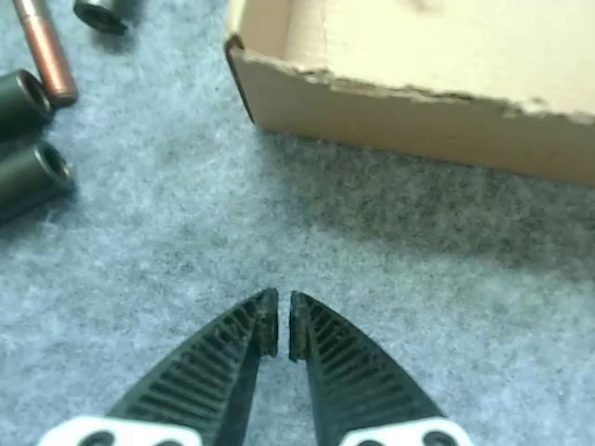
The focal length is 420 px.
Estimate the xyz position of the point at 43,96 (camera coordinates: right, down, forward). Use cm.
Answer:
(-9.0, -4.3, 14.2)

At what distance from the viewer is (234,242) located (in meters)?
0.140

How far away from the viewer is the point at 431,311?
0.137 m

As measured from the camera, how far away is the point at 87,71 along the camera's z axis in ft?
0.488

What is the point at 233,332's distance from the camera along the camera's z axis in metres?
0.106

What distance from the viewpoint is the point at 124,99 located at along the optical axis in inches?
5.80

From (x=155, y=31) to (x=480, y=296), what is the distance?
5.72 inches

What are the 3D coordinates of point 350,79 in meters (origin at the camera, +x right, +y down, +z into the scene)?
(0.010, -0.033, 0.095)

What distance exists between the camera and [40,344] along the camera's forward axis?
0.135 meters

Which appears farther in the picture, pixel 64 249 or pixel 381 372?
pixel 64 249

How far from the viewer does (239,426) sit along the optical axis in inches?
3.66

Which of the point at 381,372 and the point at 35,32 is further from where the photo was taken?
the point at 35,32

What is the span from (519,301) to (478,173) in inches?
1.75

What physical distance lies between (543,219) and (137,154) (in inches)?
5.49

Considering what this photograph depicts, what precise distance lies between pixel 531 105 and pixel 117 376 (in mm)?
139

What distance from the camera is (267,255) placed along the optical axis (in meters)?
0.139

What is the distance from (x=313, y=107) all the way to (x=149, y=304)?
8.2cm

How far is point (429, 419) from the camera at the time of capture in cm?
7.8

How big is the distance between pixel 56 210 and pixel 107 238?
0.066 ft

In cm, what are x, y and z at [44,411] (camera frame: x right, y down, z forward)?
(-8.4, 5.9, 13.2)

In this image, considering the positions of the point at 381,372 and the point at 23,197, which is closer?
the point at 381,372
